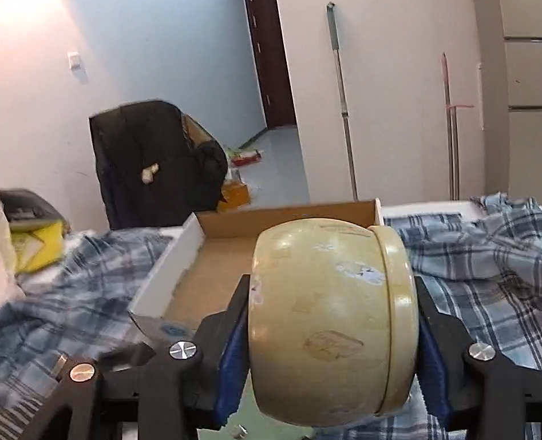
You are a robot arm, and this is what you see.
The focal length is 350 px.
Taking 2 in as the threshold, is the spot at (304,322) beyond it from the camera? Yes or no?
yes
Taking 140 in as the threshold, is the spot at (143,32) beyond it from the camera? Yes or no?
no
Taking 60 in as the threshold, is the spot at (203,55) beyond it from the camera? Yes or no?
yes
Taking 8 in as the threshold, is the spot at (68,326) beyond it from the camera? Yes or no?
yes
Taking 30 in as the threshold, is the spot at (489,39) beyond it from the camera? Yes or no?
yes
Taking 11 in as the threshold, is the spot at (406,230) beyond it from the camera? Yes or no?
yes
